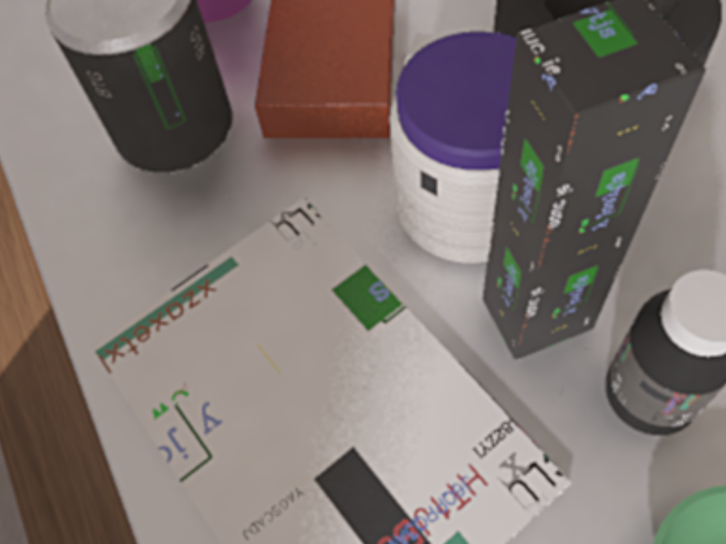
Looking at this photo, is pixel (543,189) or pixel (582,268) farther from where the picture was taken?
Pixel (582,268).

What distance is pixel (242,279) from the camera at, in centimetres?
42.4cm.

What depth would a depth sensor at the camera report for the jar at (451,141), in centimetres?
34.7cm.

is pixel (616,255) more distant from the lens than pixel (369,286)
No.

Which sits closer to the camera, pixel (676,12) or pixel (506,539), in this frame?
Pixel (506,539).

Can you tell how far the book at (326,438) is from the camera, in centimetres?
38.2cm.

